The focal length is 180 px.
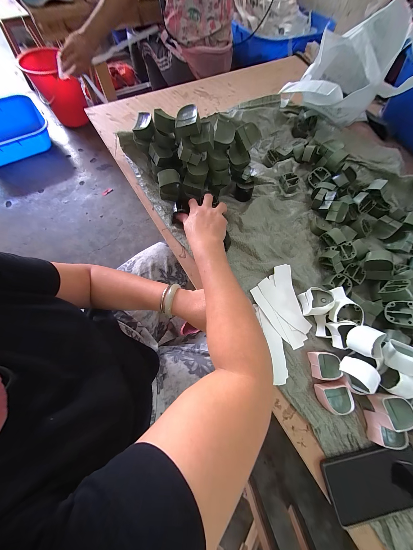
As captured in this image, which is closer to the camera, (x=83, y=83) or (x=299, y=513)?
(x=299, y=513)

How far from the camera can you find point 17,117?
1.349 meters

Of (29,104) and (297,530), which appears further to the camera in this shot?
(29,104)

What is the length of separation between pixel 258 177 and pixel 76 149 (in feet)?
5.926

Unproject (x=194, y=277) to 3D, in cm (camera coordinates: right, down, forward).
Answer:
(-2.7, 0.6, 39.3)

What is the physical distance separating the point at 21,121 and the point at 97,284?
1.959m

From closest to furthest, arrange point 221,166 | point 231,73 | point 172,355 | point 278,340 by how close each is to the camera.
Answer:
point 278,340 < point 221,166 < point 172,355 < point 231,73

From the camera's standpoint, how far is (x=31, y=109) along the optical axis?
1.379 meters

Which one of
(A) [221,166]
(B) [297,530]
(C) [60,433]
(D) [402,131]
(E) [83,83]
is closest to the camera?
(C) [60,433]

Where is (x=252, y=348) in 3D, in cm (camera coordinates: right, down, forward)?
(5.7, 9.1, 21.9)

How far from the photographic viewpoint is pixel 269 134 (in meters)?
0.530

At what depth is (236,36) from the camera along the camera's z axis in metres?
0.947

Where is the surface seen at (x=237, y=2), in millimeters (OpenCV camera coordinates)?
(175, -1521, 986)

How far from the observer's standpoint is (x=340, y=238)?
40.5cm

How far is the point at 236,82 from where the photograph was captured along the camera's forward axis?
64.6 cm

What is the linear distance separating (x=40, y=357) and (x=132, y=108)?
752 millimetres

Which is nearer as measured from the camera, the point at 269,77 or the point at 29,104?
the point at 269,77

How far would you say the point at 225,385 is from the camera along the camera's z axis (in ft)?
0.632

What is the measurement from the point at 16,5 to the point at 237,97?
7.138 feet

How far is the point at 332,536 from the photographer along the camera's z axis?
777 millimetres

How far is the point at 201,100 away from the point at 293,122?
1.093 ft

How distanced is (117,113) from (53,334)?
0.693 metres

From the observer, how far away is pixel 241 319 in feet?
0.789
